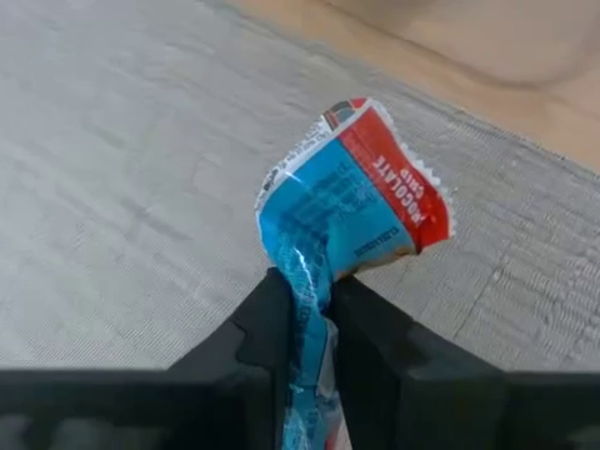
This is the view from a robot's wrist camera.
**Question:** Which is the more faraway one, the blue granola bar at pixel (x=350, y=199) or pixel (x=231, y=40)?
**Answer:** Pixel (x=231, y=40)

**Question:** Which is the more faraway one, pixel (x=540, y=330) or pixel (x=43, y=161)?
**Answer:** Pixel (x=43, y=161)

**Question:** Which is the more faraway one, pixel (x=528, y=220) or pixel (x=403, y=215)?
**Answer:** Pixel (x=528, y=220)

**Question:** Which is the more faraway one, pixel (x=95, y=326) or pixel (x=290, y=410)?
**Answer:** Pixel (x=95, y=326)

